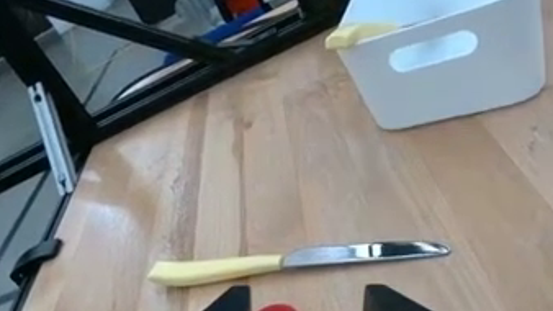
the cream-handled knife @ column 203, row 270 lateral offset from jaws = left by 4.8cm
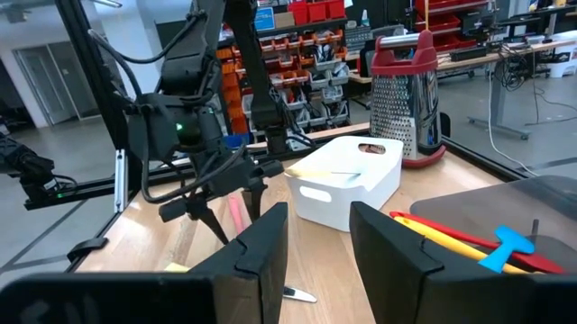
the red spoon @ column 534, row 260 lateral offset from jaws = right by 25.8cm
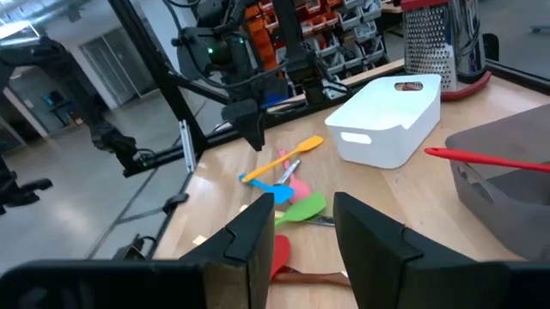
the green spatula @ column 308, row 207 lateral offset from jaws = right by 3.8cm
